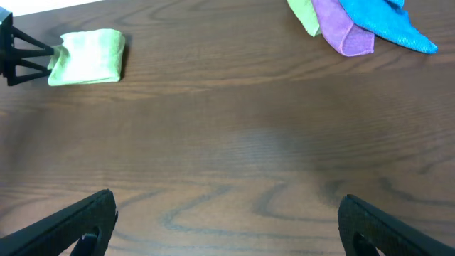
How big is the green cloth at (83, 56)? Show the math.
True size: about 15.6 cm
Opposite edges: (50, 59), (121, 54)
Size in pixels = sqrt((121 - 50)^2 + (59 - 54)^2) = 71 px
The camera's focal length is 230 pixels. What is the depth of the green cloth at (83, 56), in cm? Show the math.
Distance = focal length * true size / size in pixels = 230 * 15.6 / 71 = 50.5 cm
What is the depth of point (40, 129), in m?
0.457
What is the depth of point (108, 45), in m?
0.476
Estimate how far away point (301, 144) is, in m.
0.353
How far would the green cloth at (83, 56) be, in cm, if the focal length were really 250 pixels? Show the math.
Distance = focal length * true size / size in pixels = 250 * 15.6 / 71 = 54.9 cm
